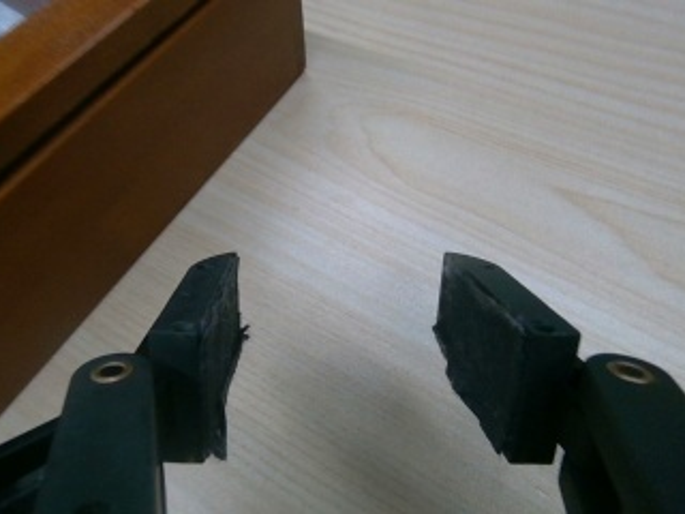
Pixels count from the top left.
Give the depth of the point at 88,150 relative to the camera. Answer in a sentence. Seen from the camera, the point at 88,150 lies at a depth of 0.110 m.
which is nearer, the point at 264,315 or the point at 212,318
Answer in a sentence. Depth-wise, of the point at 264,315 and the point at 212,318, the nearer is the point at 212,318.
How far back from the lens is the point at 630,384? Answer in a sentence. In camera coordinates, the point at 630,384 has a depth of 0.065 m.
Estimate depth: the point at 43,37. Answer in a sentence. By my estimate, the point at 43,37 is 0.100 m from the camera.
How much farther into the scene does the point at 538,266 lie than the point at 589,480? Answer in a sentence. Measured from the camera, the point at 538,266 sits behind the point at 589,480 by 0.077 m.
